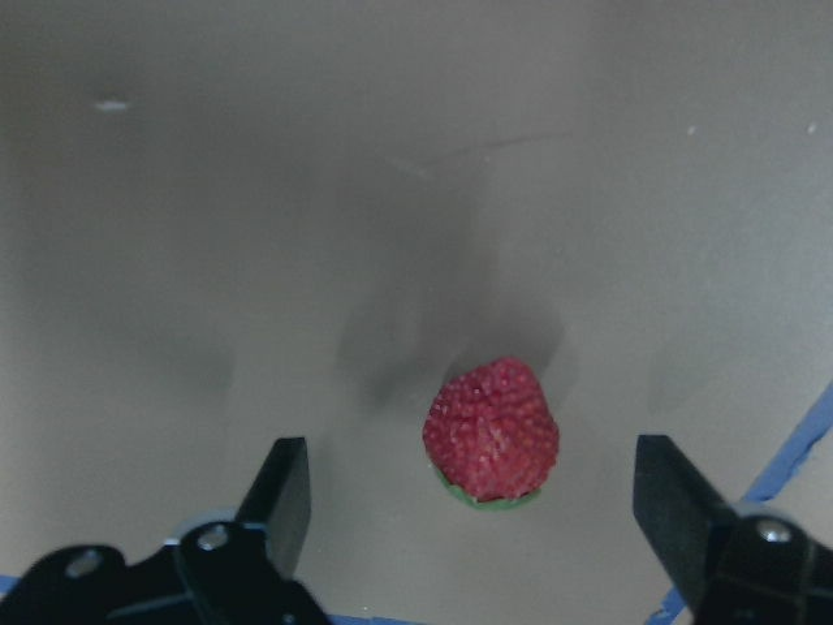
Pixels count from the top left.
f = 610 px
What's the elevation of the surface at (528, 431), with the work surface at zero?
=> It's 2.3 centimeters up.
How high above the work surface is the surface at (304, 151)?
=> Its height is 0.0 centimeters.
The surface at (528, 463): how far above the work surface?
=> Its height is 2.7 centimeters.
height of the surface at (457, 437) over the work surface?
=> Its height is 2.1 centimeters.
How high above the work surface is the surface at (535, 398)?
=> It's 1.6 centimeters up.
